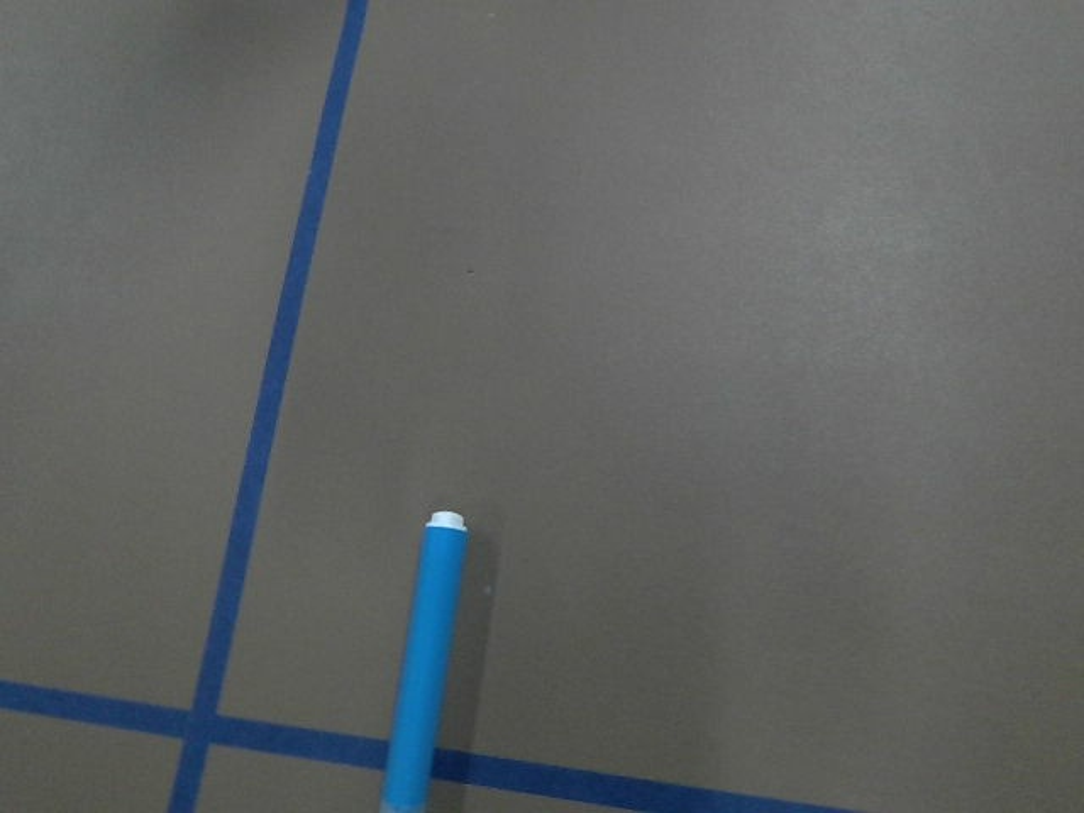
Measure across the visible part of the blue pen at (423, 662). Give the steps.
Actual span ≈ 1.5 cm
Edges: (404, 660), (446, 666)
Span in pixels = sqrt((446 - 404)^2 + (666 - 660)^2) = 42 px
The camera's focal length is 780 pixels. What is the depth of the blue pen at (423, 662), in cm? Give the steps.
Depth = focal length * actual span / span in pixels = 780 * 1.5 / 42 = 27.9 cm
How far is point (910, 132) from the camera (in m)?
0.315
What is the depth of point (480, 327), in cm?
32.1
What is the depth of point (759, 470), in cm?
29.5
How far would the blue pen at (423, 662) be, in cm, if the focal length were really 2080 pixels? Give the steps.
Depth = focal length * actual span / span in pixels = 2080 * 1.5 / 42 = 74.3 cm
